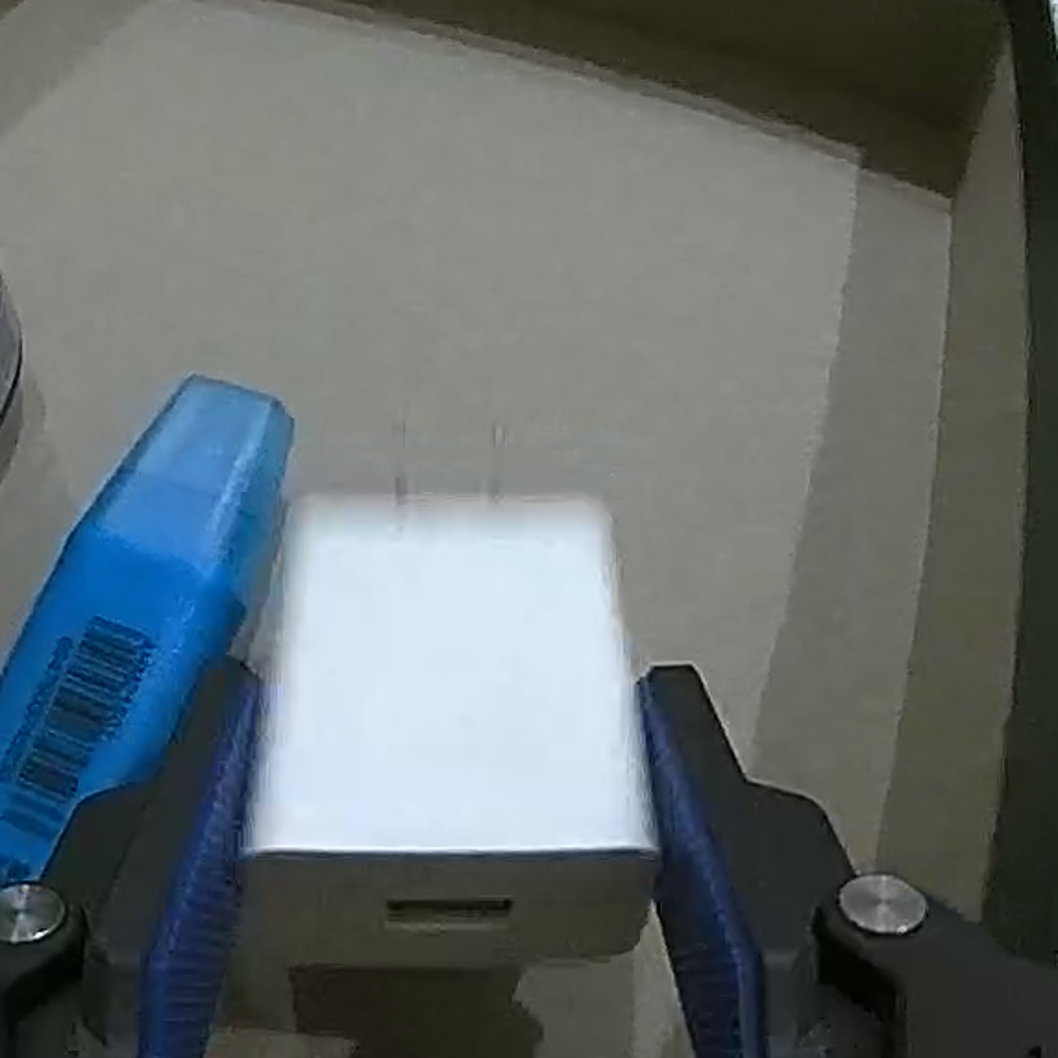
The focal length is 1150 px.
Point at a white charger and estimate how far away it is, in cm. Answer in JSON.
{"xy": [446, 803], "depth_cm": 10.0}
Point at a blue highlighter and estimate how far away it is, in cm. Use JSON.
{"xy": [148, 594], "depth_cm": 14.2}
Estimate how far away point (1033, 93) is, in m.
0.184
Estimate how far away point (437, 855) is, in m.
0.095
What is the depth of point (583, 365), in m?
0.192
